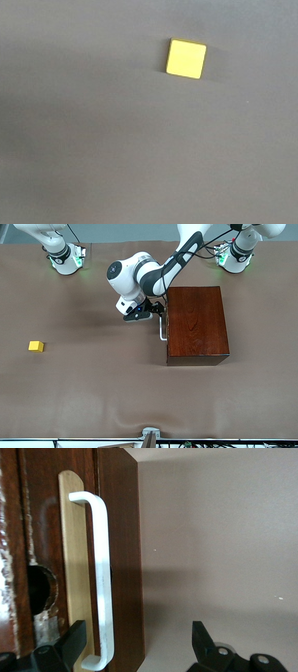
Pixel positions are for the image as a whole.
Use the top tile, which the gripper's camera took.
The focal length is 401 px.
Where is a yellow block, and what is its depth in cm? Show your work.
Pixel: (186, 60)
Opposite edges: (167, 55), (205, 62)
Apparent size = sqrt((205 - 167)**2 + (62 - 55)**2) = 39 px
Physical size ~ 5.5 cm
Depth = focal length * physical size / apparent size = 401 * 5.5 / 39 = 56.6 cm
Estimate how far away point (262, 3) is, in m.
0.597
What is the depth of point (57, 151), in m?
0.660
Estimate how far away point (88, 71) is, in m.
0.630
